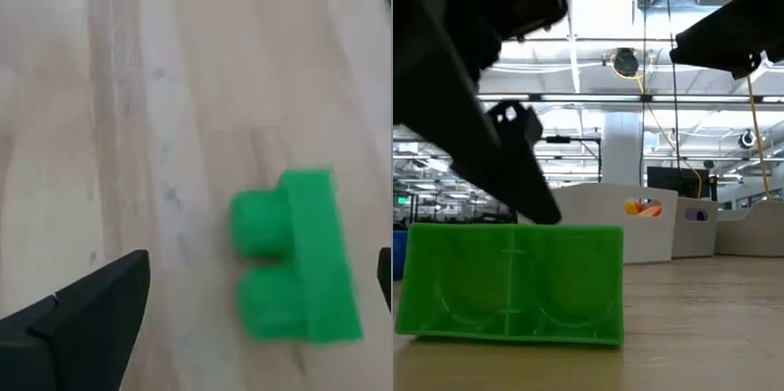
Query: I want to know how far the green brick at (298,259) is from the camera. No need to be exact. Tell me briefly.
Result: Close to 120 mm.
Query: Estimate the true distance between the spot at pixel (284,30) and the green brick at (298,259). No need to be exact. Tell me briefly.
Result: About 140 mm, straight-line.
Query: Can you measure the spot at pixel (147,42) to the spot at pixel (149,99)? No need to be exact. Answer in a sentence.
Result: My estimate is 35 mm.
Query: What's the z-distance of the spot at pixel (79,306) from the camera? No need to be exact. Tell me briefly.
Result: About 72 mm.
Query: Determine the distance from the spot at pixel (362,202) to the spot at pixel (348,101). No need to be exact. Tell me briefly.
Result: Just about 59 mm.
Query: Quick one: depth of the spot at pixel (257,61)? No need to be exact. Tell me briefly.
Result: Looks like 187 mm.
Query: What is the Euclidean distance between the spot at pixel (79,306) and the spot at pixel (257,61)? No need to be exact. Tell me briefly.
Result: Roughly 159 mm.
